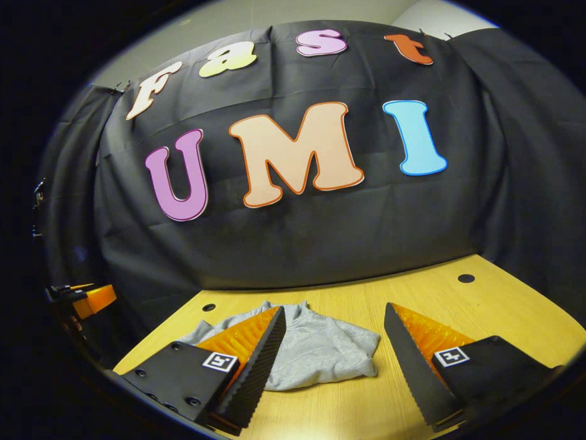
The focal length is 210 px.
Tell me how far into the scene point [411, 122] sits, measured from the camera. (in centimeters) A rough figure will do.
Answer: 48 centimeters
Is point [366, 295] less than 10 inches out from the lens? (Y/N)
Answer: N
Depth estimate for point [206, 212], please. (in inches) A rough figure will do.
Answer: 23 inches
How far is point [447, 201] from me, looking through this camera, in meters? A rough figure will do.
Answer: 0.48 meters
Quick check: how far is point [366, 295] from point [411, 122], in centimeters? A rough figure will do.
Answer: 63 centimeters
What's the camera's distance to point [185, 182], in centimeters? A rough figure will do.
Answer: 57 centimeters
